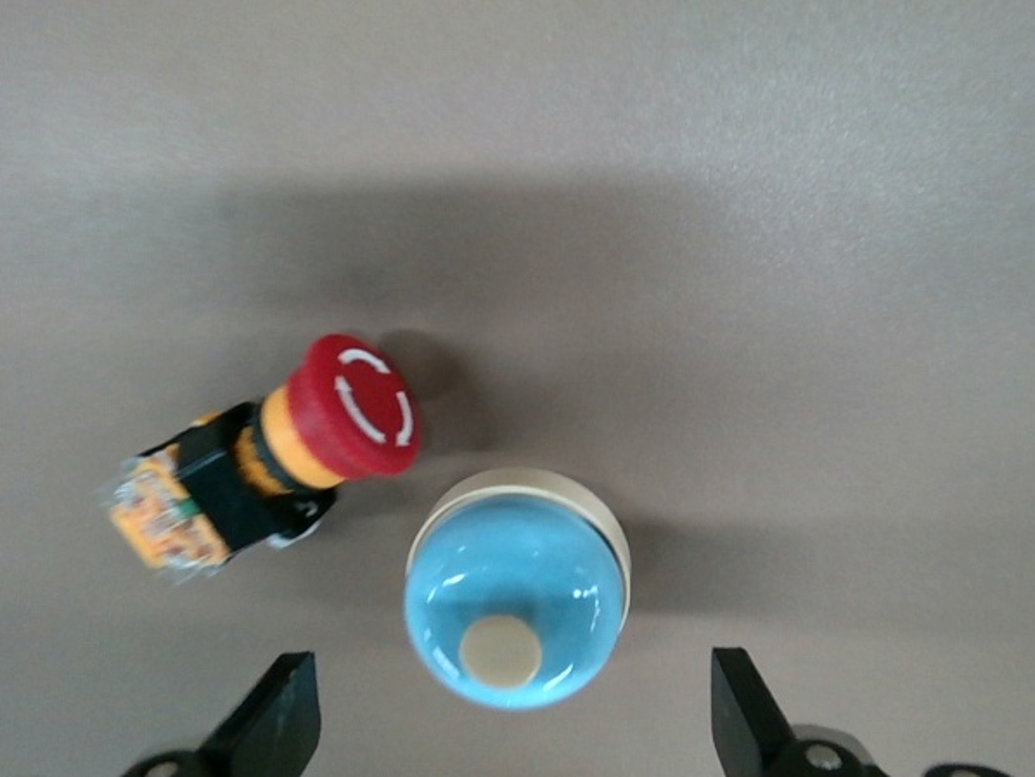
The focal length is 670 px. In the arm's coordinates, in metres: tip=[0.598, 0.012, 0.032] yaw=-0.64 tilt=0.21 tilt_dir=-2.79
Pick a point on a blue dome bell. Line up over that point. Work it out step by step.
Blue dome bell: at (516, 587)
Spot straight below the gripper: (513, 661)
Gap right in the picture ≈ 0.002 m
Gap up in the picture ≈ 0.021 m
Picture right, in the arm's axes = (cos(yaw), sin(yaw)) = (cos(-0.64), sin(-0.64)) = (0.802, -0.597)
Picture up, in the arm's axes = (-sin(yaw), cos(yaw)) = (0.597, 0.802)
Move = gap right × picture right + gap up × picture up = 0.002 × (0.802, -0.597) + 0.021 × (0.597, 0.802) = (0.014, 0.016) m
Goal = tip + move = (0.598, 0.012) + (0.014, 0.016) = (0.612, 0.028) m
Distance to move = √(0.014² + 0.016²) = 0.021 m
Lined up to begin with (within 0.02 m)? 0.021 ≥ 0.02, so no
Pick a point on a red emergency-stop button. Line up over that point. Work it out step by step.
Red emergency-stop button: at (260, 457)
Spot straight below the gripper: (513, 661)
Gap right in the picture ≈ -0.063 m
Gap up in the picture ≈ 0.049 m
Picture right, in the arm's axes = (cos(yaw), sin(yaw)) = (cos(-0.64), sin(-0.64)) = (0.802, -0.597)
Picture up, in the arm's axes = (-sin(yaw), cos(yaw)) = (0.597, 0.802)
Move = gap right × picture right + gap up × picture up = -0.063 × (0.802, -0.597) + 0.049 × (0.597, 0.802) = (-0.021, 0.077) m
Goal = tip + move = (0.598, 0.012) + (-0.021, 0.077) = (0.577, 0.089) m
Distance to move = √((-0.021)² + 0.077²) = 0.080 m
Lined up to begin with (within 0.02 m)? 0.080 ≥ 0.02, so no
